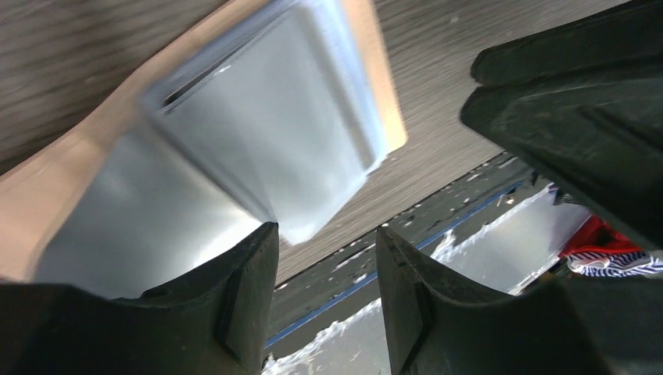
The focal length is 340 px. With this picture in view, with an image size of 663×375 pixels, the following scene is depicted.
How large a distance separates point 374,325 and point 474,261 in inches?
5.86

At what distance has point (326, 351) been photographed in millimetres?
332

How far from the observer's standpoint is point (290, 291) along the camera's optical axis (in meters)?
0.230

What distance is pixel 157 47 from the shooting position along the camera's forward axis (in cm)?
10.0

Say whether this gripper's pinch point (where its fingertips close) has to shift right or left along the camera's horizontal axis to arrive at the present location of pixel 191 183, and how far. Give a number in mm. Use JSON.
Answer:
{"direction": "left", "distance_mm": 51}

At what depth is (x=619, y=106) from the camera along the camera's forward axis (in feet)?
0.316

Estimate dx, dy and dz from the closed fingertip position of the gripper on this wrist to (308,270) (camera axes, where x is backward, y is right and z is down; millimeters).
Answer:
(-76, -13, 36)

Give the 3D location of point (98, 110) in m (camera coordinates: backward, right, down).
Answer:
(-0.099, -0.069, -0.024)

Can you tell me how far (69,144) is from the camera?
100 mm

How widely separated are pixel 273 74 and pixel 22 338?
95mm

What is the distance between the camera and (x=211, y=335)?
2.59 inches

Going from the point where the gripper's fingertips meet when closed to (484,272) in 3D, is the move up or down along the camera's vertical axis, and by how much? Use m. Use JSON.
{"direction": "down", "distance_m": 0.099}

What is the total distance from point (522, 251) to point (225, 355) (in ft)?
1.832

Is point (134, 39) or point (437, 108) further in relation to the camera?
point (437, 108)

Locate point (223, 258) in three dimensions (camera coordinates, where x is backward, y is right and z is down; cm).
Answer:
(-10.1, -3.2, 2.1)

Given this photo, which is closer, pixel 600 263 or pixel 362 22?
pixel 362 22

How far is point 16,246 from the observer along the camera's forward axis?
11.2cm

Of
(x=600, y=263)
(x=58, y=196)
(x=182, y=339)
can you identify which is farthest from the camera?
(x=600, y=263)

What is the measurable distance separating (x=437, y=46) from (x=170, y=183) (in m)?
0.134

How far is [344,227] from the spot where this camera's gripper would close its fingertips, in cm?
6.8

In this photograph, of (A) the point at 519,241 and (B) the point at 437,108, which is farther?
(A) the point at 519,241

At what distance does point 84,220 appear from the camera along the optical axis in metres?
0.121

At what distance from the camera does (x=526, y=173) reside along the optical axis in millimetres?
323

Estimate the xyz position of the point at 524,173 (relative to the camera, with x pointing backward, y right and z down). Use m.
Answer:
(-0.323, 0.185, -0.015)

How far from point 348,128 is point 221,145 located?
0.053 meters

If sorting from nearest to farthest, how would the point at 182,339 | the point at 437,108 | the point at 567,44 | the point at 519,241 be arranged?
1. the point at 182,339
2. the point at 567,44
3. the point at 437,108
4. the point at 519,241

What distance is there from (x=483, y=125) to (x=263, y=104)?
0.076 metres
